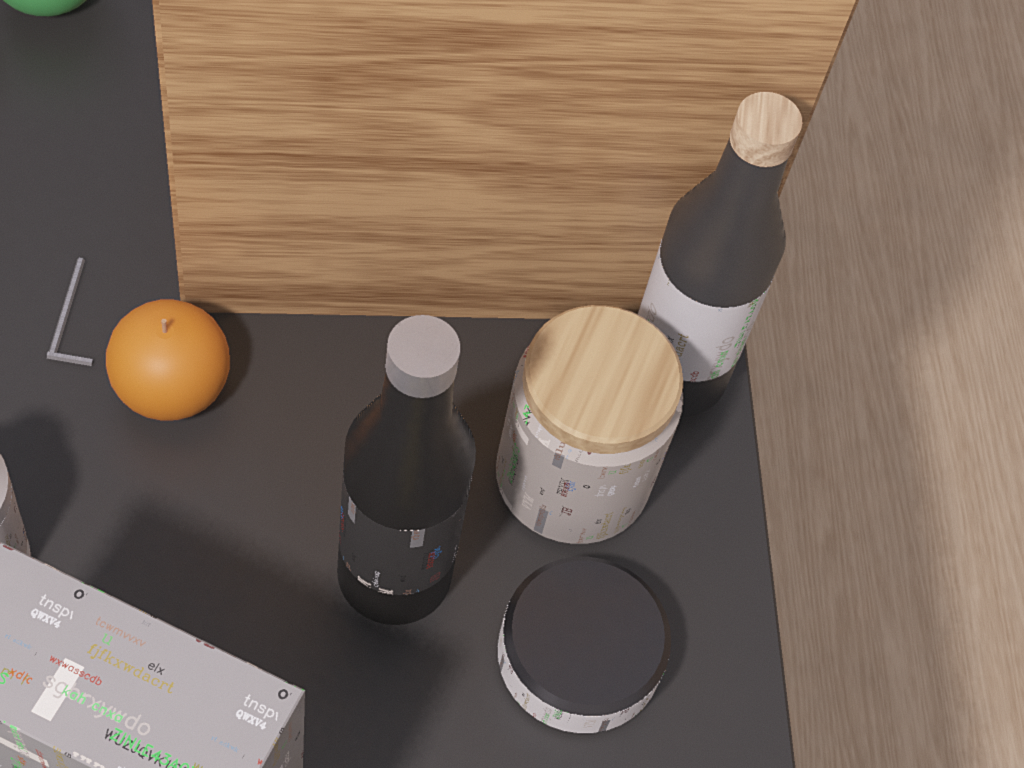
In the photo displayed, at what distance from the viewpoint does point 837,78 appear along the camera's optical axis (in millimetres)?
2007

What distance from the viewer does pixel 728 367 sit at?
0.979 metres

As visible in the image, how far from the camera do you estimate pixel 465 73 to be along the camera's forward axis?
0.842 meters

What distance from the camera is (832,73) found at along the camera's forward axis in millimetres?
2010

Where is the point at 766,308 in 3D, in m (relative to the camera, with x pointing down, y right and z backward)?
(-0.077, 0.259, -1.846)

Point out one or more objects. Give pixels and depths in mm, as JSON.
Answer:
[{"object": "bottle", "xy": [406, 480], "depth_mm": 803}, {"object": "jar", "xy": [588, 423], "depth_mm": 871}]

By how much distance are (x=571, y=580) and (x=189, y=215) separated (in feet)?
0.886

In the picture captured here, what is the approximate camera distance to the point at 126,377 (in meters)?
0.936

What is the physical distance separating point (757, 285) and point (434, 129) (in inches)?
7.00

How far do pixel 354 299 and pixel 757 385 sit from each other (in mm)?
859

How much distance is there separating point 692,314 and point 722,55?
144 mm

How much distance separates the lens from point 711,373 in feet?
3.195

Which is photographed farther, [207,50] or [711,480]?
[711,480]

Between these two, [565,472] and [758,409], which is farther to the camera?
[758,409]

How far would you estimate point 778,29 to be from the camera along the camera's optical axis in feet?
2.704

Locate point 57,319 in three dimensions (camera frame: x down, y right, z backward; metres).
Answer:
(-0.036, -0.251, -1.001)

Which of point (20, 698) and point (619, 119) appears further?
point (619, 119)

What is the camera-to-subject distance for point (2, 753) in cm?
72.2
